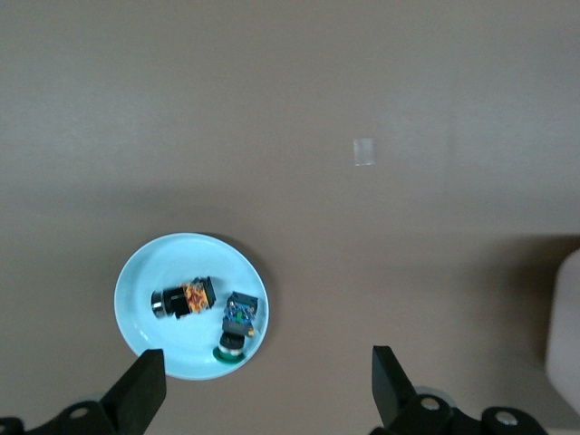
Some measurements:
What's the distance to point (393, 297) from the camera position? The depth at point (393, 297) is 42.4 cm.
From the viewpoint of this shot, is point (430, 405) under 19 cm away? yes
What is the distance between point (209, 130) and point (226, 143), measured point to point? Point (226, 143) lies at a distance from point (209, 130) of about 2.3 cm.
What distance separates point (209, 130) from the camera? From the viewpoint of this photo, point (209, 130) is 39.4 cm away.
